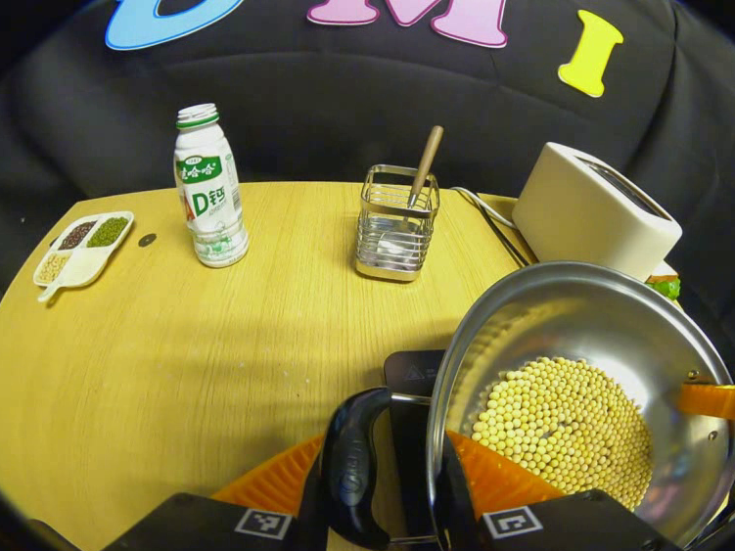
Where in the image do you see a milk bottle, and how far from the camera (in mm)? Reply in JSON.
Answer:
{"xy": [208, 186], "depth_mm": 264}

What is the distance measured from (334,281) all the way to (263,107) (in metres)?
0.411

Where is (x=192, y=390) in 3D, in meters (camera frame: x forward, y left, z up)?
(0.225, 0.154, -0.109)

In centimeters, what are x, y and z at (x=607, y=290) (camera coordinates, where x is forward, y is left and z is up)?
(19.3, -18.7, -1.0)

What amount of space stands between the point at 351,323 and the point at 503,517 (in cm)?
24.8

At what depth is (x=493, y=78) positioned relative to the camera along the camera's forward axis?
46.3cm

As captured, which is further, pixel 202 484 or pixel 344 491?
pixel 202 484

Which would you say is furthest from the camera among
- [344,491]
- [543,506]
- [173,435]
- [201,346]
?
[201,346]

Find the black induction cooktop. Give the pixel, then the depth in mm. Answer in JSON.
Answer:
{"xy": [412, 368], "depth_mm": 193}

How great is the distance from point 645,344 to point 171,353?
43.9 cm

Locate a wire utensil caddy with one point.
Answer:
[397, 220]

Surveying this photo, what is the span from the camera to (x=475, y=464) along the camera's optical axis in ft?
0.314

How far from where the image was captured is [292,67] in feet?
1.390

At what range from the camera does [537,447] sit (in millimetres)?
157

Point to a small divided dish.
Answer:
[83, 248]

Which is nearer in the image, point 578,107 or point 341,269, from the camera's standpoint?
point 341,269

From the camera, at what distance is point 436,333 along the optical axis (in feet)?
0.960

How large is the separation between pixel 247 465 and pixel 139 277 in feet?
0.931

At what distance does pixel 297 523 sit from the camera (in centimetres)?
6.0

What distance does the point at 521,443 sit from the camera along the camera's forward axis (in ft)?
0.524

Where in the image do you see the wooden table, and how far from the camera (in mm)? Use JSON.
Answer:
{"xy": [152, 378], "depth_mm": 225}

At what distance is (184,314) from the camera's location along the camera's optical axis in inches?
11.25

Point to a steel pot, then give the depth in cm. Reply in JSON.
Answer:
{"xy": [572, 329], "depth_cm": 21.3}
